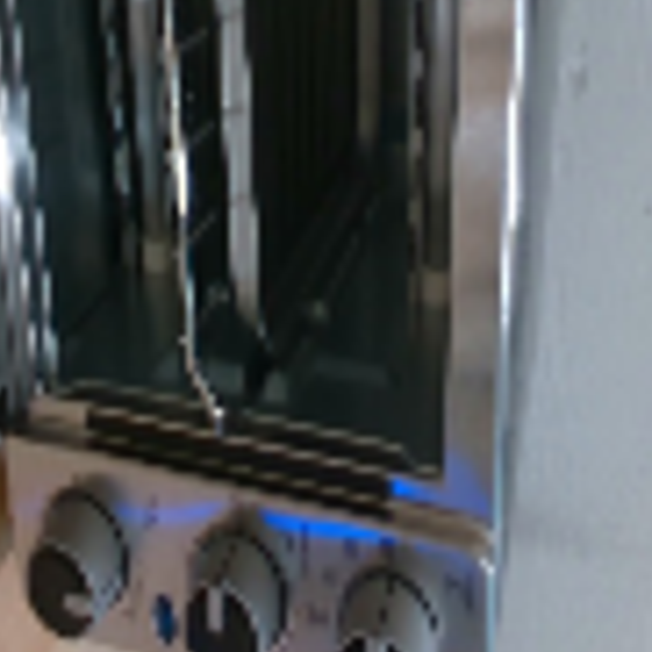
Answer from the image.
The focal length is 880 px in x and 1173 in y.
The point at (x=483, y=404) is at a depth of 285 millimetres.
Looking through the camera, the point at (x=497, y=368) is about 280 millimetres away.
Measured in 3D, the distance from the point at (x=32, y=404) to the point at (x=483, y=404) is 179 millimetres.
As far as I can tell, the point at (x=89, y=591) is 324 millimetres from the camera.
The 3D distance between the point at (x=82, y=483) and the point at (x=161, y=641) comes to 56 millimetres.
